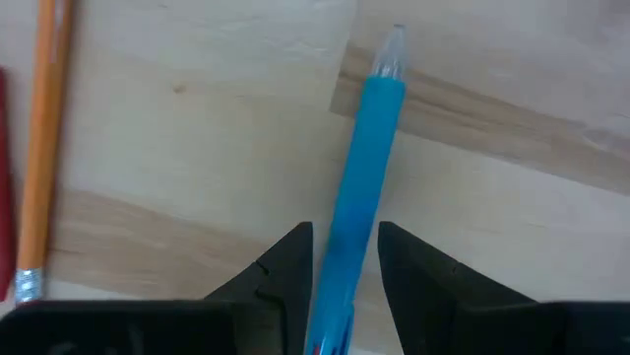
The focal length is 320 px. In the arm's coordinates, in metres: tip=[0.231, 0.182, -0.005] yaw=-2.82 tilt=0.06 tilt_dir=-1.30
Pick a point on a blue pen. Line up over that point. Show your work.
Blue pen: pixel (361, 177)
Spot straight below the gripper: (346, 234)
Gap right in the image ≈ 0.003 m
Gap up in the image ≈ 0.020 m
Image right, in the arm's axes = (cos(yaw), sin(yaw)) = (cos(-2.82), sin(-2.82)) = (-0.949, -0.316)
Image up, in the arm's axes = (-sin(yaw), cos(yaw)) = (0.316, -0.949)
Move = gap right × image right + gap up × image up = 0.003 × (-0.949, -0.316) + 0.020 × (0.316, -0.949) = (0.003, -0.020) m
Goal = tip + move = (0.231, 0.182) + (0.003, -0.020) = (0.234, 0.162) m
Distance to move = √(0.003² + (-0.020)²) = 0.02022 m
Lined up already (within 0.02 m)? 0.02022 ≥ 0.02, so no
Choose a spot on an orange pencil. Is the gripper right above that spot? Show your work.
Orange pencil: pixel (44, 129)
Spot straight below the gripper: (346, 234)
Gap right in the image ≈ -0.102 m
Gap up in the image ≈ 0.034 m
Image right, in the arm's axes = (cos(yaw), sin(yaw)) = (cos(-2.82), sin(-2.82)) = (-0.949, -0.316)
Image up, in the arm's axes = (-sin(yaw), cos(yaw)) = (0.316, -0.949)
Move = gap right × image right + gap up × image up = -0.102 × (-0.949, -0.316) + 0.034 × (0.316, -0.949) = (0.108, 0.000) m
Goal = tip + move = (0.231, 0.182) + (0.108, 0.000) = (0.339, 0.182) m
Distance to move = √(0.108² + 0.000²) = 0.108 m
Lined up (within 0.02 m)? 0.108 ≥ 0.02, so no
